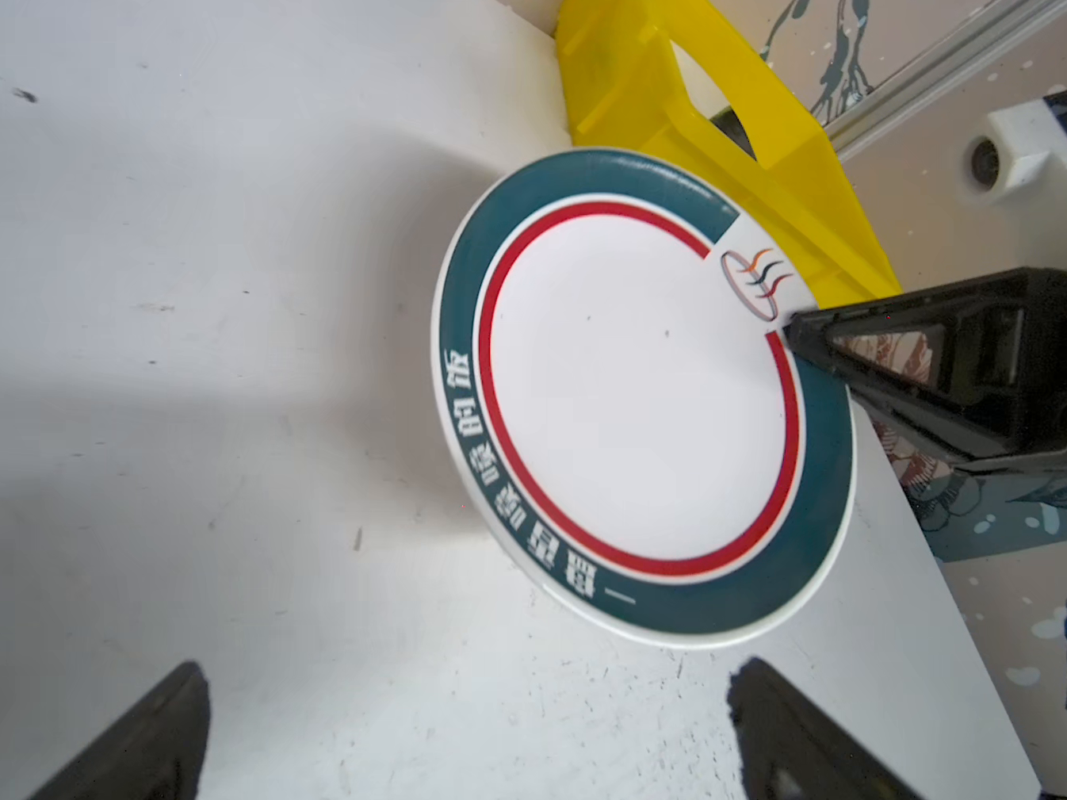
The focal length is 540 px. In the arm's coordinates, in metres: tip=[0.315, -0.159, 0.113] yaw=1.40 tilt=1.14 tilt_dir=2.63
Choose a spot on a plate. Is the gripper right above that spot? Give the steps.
Plate: pixel (648, 442)
Going straight down, the gripper lands at: (269, 713)
Gap right in the image ~ 0.104 m
Gap up in the image ~ 0.082 m
Image right, in the arm's axes = (cos(yaw), sin(yaw)) = (cos(1.40), sin(1.40)) = (0.170, 0.985)
Image up, in the arm's axes = (-sin(yaw), cos(yaw)) = (-0.985, 0.170)
Move = gap right * image right + gap up * image up = 0.104 * (0.170, 0.985) + 0.082 * (-0.985, 0.170) = (-0.063, 0.116) m
New position = tip + move = (0.315, -0.159) + (-0.063, 0.116) = (0.252, -0.043) m
Distance to move = sqrt((-0.063)**2 + 0.116**2) = 0.132 m
Lined up (within 0.02 m)? 0.132 >= 0.02, so no
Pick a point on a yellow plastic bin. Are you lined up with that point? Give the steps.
Yellow plastic bin: pixel (632, 6)
Going straight down, the gripper lands at: (269, 713)
Gap right in the image ~ 0.155 m
Gap up in the image ~ 0.416 m
Image right, in the arm's axes = (cos(yaw), sin(yaw)) = (cos(1.40), sin(1.40)) = (0.170, 0.985)
Image up, in the arm's axes = (-sin(yaw), cos(yaw)) = (-0.985, 0.170)
Move = gap right * image right + gap up * image up = 0.155 * (0.170, 0.985) + 0.416 * (-0.985, 0.170) = (-0.383, 0.223) m
New position = tip + move = (0.315, -0.159) + (-0.383, 0.223) = (-0.068, 0.064) m
Distance to move = sqrt((-0.383)**2 + 0.223**2) = 0.443 m
Lined up (within 0.02 m)? 0.443 >= 0.02, so no
